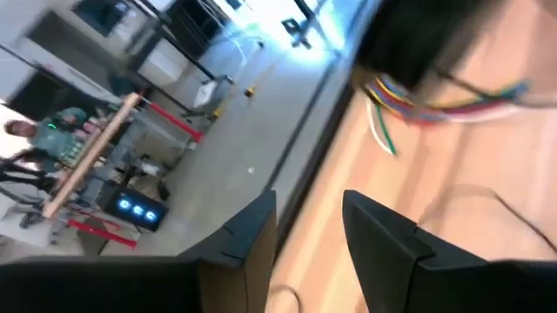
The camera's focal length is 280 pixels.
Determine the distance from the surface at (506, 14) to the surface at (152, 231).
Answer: Around 2831 millimeters
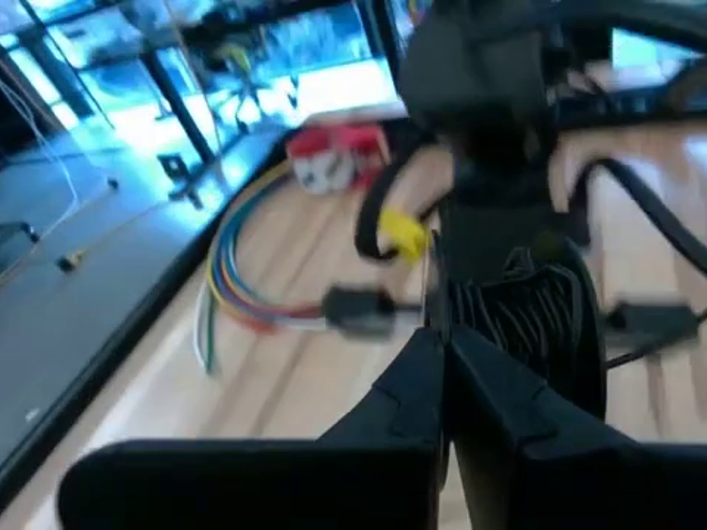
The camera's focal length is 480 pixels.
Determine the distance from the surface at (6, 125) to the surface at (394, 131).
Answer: Around 4542 millimeters
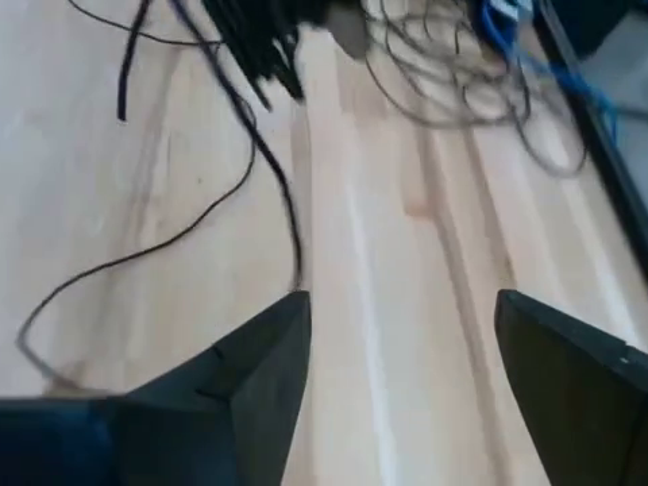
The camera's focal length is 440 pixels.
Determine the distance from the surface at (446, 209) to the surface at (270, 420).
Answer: Around 304 millimeters
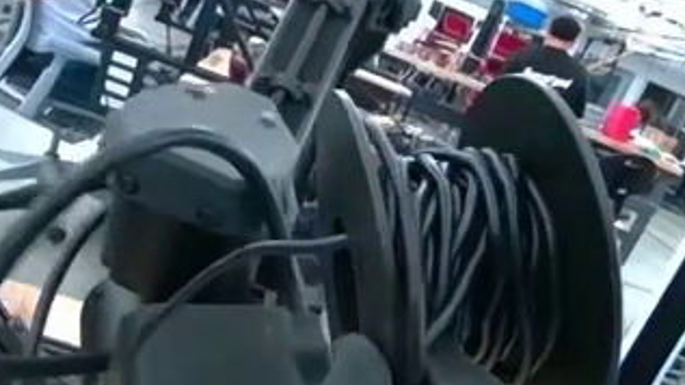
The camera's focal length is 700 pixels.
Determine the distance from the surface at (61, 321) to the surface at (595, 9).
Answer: Around 4971 millimeters
